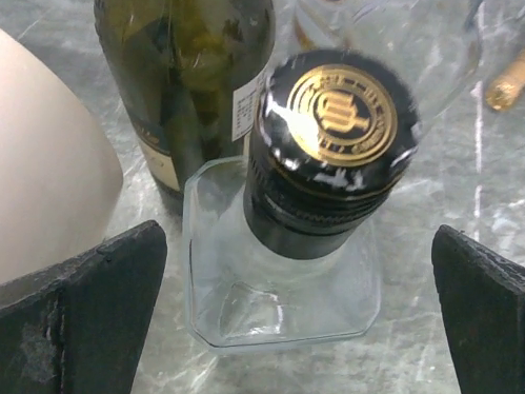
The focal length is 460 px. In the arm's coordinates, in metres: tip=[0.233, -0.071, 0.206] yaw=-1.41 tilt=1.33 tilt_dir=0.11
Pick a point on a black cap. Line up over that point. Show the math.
Black cap: at (335, 136)
Spot straight below the gripper: (297, 232)
Gap right in the picture ≈ -0.008 m (measured parallel to the ground, though from here the point appears right of the landing spot)
Gap up in the picture ≈ -0.010 m (measured parallel to the ground, though from here the point appears above the landing spot)
Picture right, in the arm's axes = (cos(yaw), sin(yaw)) = (cos(-1.41), sin(-1.41)) = (0.160, -0.987)
Picture up, in the arm's axes = (-sin(yaw), cos(yaw)) = (0.987, 0.160)
Move = gap right * picture right + gap up * picture up = -0.008 * (0.160, -0.987) + (-0.010) * (0.987, 0.160) = (-0.011, 0.006) m
Goal = tip + move = (0.233, -0.071) + (-0.011, 0.006) = (0.222, -0.065) m
Length of the move = sqrt((-0.011)^2 + 0.006^2) = 0.013 m
Lined up to begin with (within 0.02 m)? 0.013 < 0.02, so yes
